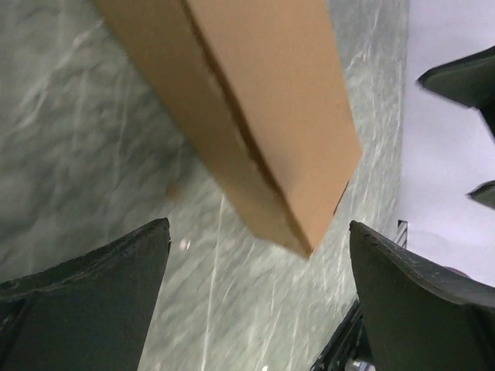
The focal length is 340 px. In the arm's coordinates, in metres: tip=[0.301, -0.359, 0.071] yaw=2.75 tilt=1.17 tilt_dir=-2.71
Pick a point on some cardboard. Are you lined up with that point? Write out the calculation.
Cardboard: at (235, 58)
Going straight down, the gripper lands at: (174, 211)
Offset right in the image ≈ -0.015 m, after correcting for the viewing angle (in raw pixels, the point is right of the landing spot)
Offset up in the image ≈ 0.070 m
Image right, in the arm's axes = (cos(yaw), sin(yaw)) = (cos(2.75), sin(2.75)) = (-0.924, 0.382)
Image up, in the arm's axes = (-sin(yaw), cos(yaw)) = (-0.382, -0.924)
Move = offset right × image right + offset up × image up = -0.015 × (-0.924, 0.382) + 0.070 × (-0.382, -0.924) = (-0.013, -0.070) m
Goal = tip + move = (0.301, -0.359) + (-0.013, -0.070) = (0.288, -0.429) m
Length of the move = √((-0.013)² + (-0.070)²) = 0.071 m
Lined up (within 0.02 m)? 0.071 ≥ 0.02, so no
